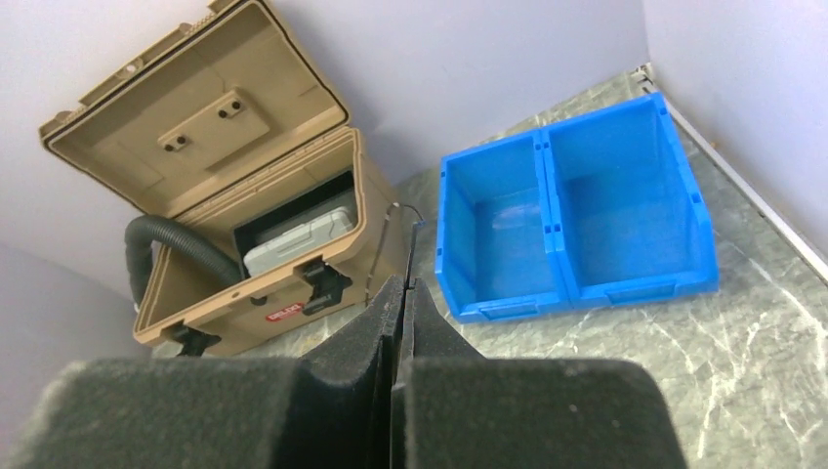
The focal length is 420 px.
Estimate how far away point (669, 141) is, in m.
0.483
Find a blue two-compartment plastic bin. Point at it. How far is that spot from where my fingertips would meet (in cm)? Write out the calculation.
Where the fingertips would meet: at (405, 286), depth ≈ 14.9 cm
Blue two-compartment plastic bin: at (567, 259), depth ≈ 47.6 cm
Forward = object depth − fingertip depth = 47.6 − 14.9 = 32.7 cm
Right of the fingertips ≈ 17.0 cm
Down from the fingertips ≈ 1.2 cm
Straight-line distance = √(forward² + right² + down²) = √(32.7² + 17.0² + 1.2²) = 36.9 cm
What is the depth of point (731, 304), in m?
0.468
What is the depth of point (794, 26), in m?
0.381
